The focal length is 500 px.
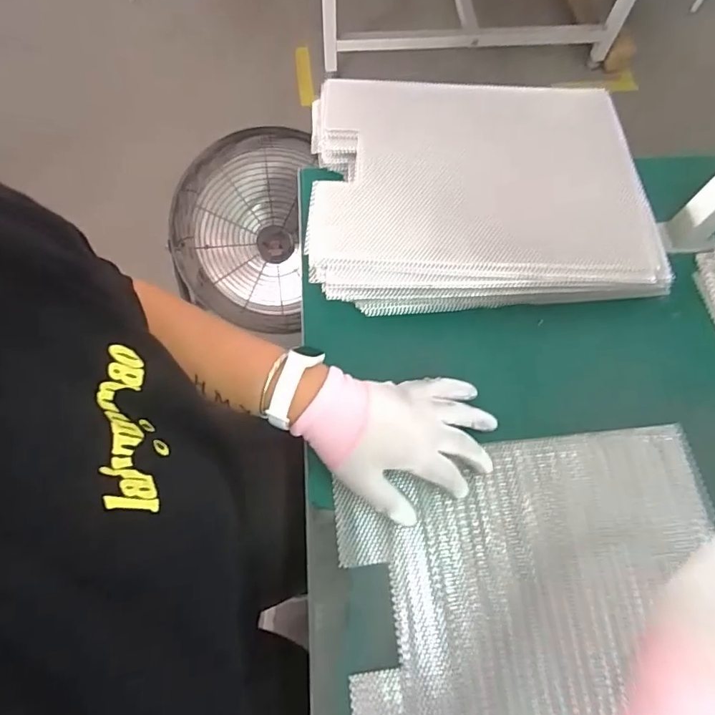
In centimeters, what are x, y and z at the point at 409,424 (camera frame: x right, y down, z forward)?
(4.3, 5.5, 42.4)

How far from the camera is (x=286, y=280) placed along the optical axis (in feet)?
3.679

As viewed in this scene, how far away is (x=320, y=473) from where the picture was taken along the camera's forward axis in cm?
47.1

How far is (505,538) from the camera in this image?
454mm

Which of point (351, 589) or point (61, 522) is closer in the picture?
point (61, 522)

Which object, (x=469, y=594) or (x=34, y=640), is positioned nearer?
(x=34, y=640)

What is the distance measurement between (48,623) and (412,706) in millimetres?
306

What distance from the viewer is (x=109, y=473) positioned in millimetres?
260

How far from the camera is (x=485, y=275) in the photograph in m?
0.475

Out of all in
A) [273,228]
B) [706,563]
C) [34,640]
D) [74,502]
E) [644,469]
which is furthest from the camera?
[273,228]

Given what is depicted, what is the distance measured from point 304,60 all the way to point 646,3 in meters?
1.332

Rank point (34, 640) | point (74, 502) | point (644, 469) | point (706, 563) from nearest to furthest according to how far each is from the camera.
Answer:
1. point (34, 640)
2. point (74, 502)
3. point (706, 563)
4. point (644, 469)

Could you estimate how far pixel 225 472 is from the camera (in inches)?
13.88

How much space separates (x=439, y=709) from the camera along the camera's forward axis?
0.412m

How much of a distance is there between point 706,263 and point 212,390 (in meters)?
0.539

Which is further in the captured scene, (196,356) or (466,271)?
(466,271)

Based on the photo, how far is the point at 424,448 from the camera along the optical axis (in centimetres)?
42.4

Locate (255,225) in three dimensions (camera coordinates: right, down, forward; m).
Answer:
(-0.215, -0.282, 1.044)

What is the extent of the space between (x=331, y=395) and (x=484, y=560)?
195mm

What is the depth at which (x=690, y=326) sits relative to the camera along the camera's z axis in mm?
526

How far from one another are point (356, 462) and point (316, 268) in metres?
0.184

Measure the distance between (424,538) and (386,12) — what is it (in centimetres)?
164.3

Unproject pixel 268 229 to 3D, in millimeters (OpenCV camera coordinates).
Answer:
(-186, -267, 1023)
